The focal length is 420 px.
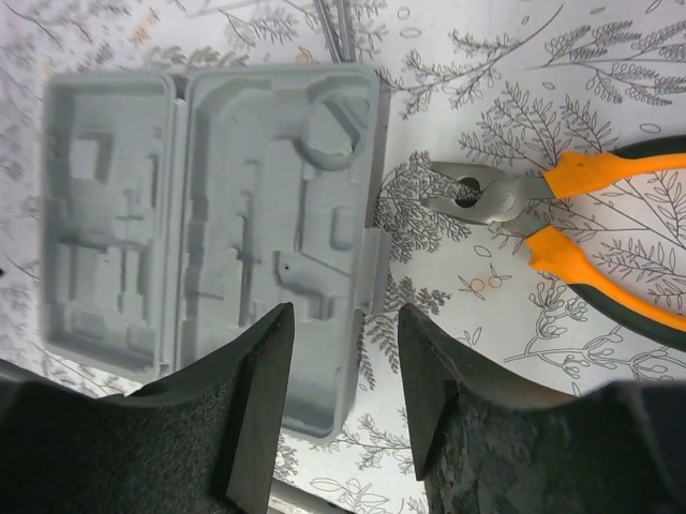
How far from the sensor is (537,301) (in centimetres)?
20.5

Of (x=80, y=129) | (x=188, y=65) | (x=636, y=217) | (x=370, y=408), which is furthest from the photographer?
(x=80, y=129)

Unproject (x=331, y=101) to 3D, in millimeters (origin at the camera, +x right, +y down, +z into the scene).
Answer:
(-9, -91, 238)

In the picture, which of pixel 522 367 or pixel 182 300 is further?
pixel 182 300

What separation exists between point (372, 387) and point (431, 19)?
20.1cm

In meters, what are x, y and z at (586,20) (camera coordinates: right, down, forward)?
(0.109, -0.110, 0.189)

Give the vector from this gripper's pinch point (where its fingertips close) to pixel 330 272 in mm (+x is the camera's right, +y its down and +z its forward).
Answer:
(-9, -12, 96)

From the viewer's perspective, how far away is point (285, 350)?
132mm

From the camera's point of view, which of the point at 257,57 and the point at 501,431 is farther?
the point at 257,57

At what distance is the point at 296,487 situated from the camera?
266 millimetres

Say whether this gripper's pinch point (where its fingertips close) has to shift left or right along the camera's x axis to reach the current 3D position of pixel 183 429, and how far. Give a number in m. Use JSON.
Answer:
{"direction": "left", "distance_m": 0.020}

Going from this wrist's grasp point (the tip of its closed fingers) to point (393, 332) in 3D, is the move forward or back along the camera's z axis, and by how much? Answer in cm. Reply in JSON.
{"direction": "forward", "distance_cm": 8.4}

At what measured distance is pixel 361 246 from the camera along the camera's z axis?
232 mm

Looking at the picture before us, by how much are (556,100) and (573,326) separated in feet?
0.353

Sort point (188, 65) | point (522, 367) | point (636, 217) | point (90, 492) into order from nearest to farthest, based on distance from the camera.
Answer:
1. point (90, 492)
2. point (636, 217)
3. point (522, 367)
4. point (188, 65)

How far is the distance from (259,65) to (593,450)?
259 millimetres

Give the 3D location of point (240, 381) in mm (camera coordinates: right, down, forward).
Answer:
(-21, 24, 82)

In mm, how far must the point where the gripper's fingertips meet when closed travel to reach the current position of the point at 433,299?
88

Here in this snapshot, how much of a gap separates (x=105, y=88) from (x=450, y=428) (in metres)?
0.335

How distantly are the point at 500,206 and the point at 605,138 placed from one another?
5.7 cm

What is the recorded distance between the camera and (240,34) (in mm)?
257

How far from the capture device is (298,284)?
0.254 meters

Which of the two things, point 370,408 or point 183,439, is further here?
point 370,408

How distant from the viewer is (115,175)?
30.3 cm

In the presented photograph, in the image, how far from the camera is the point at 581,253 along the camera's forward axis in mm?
180

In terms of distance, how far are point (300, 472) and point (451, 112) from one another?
231mm

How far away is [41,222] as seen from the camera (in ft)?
1.070
